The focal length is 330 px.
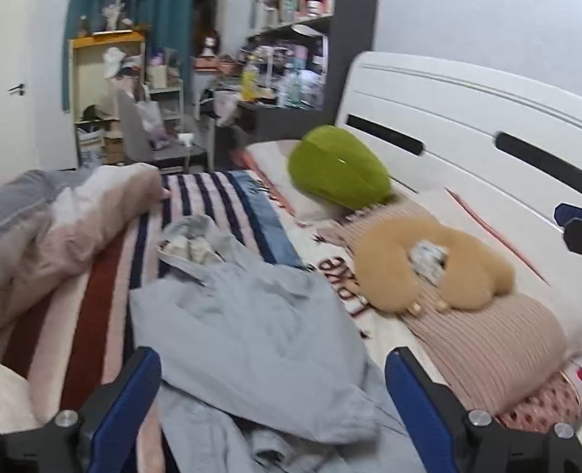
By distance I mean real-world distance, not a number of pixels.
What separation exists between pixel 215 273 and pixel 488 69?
1024 millimetres

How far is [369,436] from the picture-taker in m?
0.349

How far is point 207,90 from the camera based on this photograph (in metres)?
2.566

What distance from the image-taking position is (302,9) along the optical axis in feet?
5.663

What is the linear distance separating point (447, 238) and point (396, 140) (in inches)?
25.09

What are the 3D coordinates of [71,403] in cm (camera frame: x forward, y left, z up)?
(39.2, 35.4, -26.5)

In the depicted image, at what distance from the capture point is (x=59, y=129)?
230.5cm

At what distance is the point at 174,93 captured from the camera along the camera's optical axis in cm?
250.2

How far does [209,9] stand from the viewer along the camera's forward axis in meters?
2.428

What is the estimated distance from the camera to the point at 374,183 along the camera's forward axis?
0.971 meters

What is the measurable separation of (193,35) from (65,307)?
2746 mm

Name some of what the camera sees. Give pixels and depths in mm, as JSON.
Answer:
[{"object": "white headboard", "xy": [490, 125], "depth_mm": 844}, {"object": "pink knit pillow", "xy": [490, 344], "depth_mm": 518}, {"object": "tan neck pillow", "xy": [436, 274], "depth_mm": 699}, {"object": "green cushion", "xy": [339, 171], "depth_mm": 997}, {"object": "large light blue jacket", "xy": [265, 361], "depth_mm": 449}]

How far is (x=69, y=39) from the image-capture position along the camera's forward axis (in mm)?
1871

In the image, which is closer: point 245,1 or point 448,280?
point 448,280

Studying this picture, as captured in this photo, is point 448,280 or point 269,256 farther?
point 269,256

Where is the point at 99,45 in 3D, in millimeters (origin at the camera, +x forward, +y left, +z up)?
(2014, 1514, 1600)

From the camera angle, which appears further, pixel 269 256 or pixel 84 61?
pixel 84 61

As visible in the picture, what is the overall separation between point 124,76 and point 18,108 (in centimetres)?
114.1
